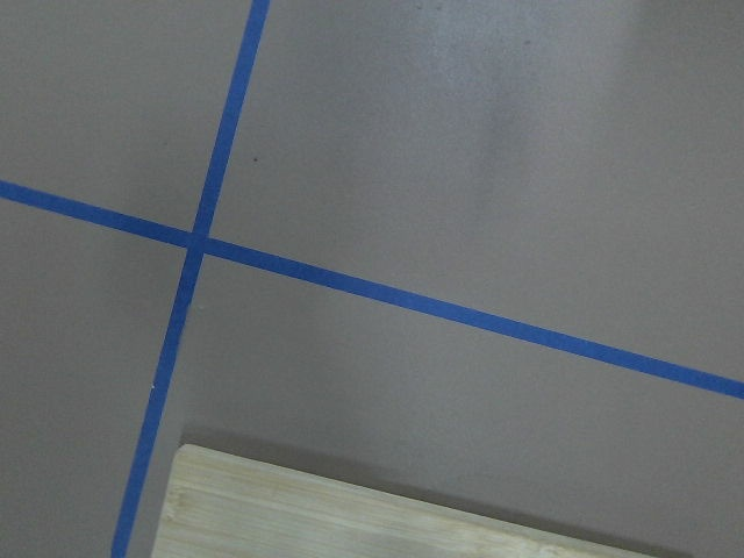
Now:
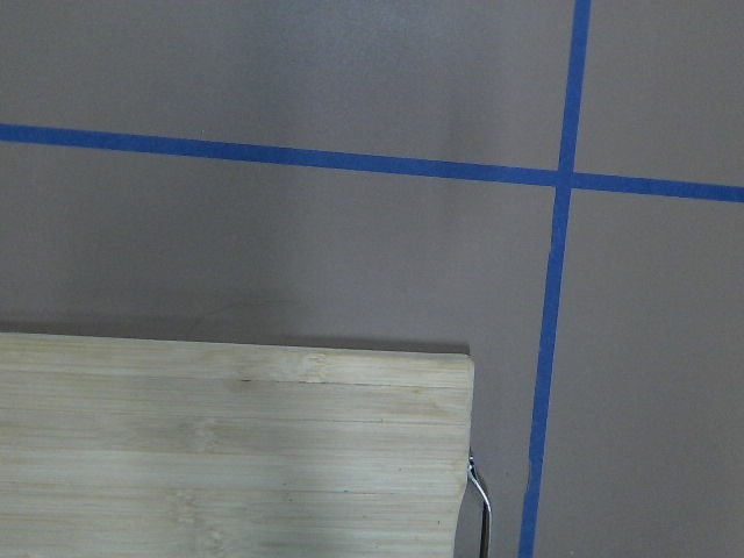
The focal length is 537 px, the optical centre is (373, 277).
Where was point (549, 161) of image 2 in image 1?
out of view
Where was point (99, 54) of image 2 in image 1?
[400, 207]
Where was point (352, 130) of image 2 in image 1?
[630, 327]
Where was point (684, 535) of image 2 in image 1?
out of view
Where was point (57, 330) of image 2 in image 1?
[301, 466]
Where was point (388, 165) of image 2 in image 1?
[658, 367]
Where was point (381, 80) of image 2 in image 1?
[670, 283]
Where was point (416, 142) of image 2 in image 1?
[691, 349]
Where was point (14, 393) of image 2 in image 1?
[256, 527]
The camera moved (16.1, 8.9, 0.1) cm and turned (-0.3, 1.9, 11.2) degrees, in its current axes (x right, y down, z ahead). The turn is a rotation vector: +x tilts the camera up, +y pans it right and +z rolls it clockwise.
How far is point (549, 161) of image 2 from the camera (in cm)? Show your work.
Match in image 1: out of view, so can't triangulate
Estimated depth ≈ 33.8 cm
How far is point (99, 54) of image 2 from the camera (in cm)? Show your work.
Match in image 1: (400, 207)
Lens distortion: small
Corrected for the turn = (400, 207) rotated by (0.3, -1.9, -11.2) degrees = (368, 202)
Parallax in x = 368 - 99 = 269 px
Pixels from centre = 368 - 373 = -5 px
Depth = (focal length · move right - pixels from centre · move ahead) / parallax = (537 · 16.1 - (-5) · 0.1) / 269 = (8645.7 - (-0.5)) / 269 = 8646.2 / 269 = 32.1 cm
